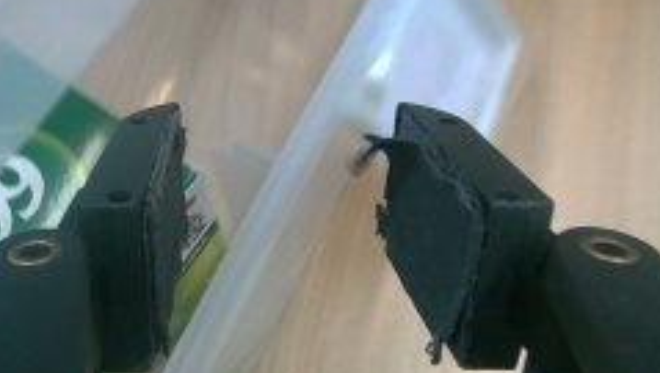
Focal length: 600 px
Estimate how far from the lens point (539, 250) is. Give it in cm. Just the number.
8.5
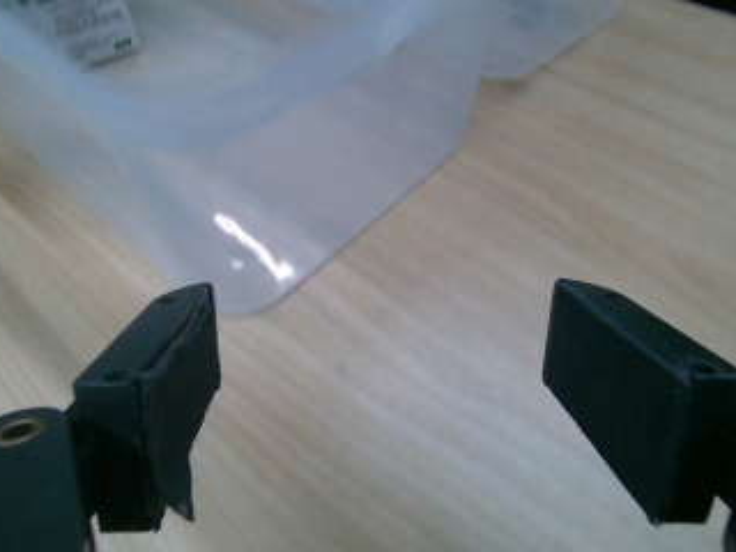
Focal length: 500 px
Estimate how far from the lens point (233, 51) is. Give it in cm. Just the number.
31.0
